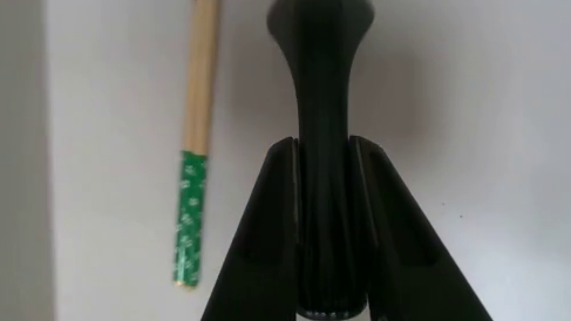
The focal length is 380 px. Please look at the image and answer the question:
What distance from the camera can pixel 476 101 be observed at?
0.591 ft

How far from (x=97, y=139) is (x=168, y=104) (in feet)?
0.150

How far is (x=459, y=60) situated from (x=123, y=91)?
6.71 inches

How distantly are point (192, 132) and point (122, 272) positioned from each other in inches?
3.66

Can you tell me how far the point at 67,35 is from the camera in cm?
20.6

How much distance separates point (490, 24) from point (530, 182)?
3.05 inches

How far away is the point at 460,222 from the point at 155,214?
0.524 feet

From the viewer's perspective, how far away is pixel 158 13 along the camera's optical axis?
7.66 inches

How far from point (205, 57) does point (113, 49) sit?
52 millimetres

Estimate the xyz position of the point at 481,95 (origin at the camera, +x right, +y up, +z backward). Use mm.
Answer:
(93, 31, -179)

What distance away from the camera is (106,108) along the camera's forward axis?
208 mm

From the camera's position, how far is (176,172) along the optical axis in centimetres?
20.6

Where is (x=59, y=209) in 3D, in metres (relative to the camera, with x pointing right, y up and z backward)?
(-0.130, -0.028, -0.222)

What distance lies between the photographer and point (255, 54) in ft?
0.628

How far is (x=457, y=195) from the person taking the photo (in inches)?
7.34

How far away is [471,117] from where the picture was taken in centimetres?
18.2

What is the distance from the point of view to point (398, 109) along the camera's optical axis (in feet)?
0.612

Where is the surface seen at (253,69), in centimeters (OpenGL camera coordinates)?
(-1.6, 4.6, -19.3)
